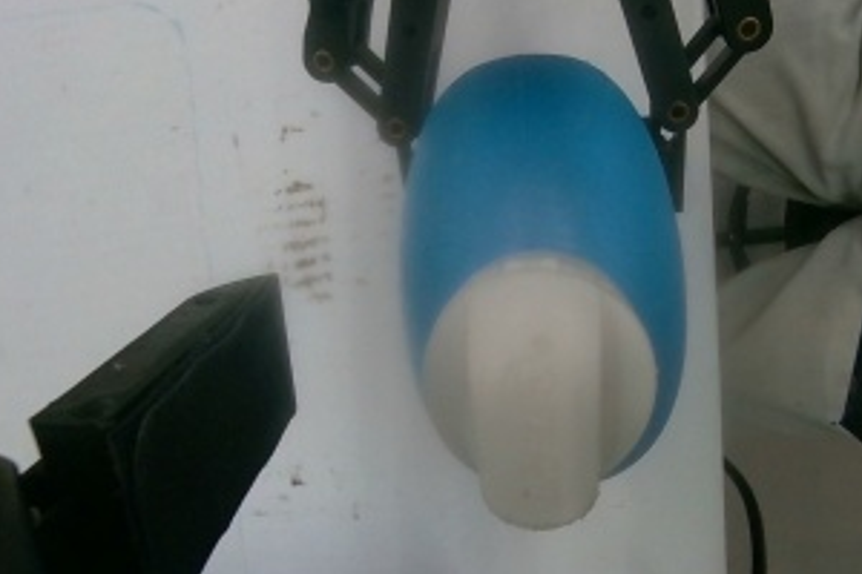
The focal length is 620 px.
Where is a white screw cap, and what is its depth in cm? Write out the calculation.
Position in the image: (538, 383)
Opposite edges: (472, 276), (604, 474)
Span in pixels = √((604 − 472)² + (474 − 276)²) = 238 px
Actual span ≈ 3.4 cm
Depth = focal length × actual span ÷ span in pixels = 620 × 3.4 ÷ 238 = 8.9 cm
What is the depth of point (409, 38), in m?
0.14
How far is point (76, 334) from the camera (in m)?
0.39
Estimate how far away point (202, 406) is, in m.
0.07
